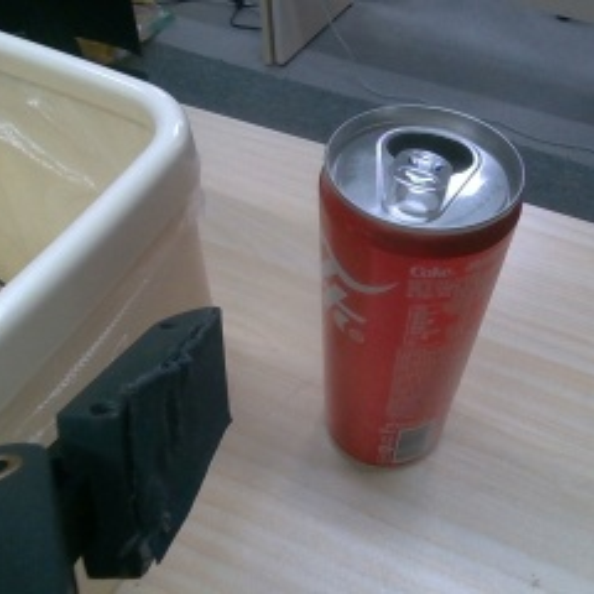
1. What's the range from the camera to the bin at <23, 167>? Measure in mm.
204 mm or so.
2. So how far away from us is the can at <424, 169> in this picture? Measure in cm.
14.3 cm.
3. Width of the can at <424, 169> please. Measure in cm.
Maybe 5.0 cm.
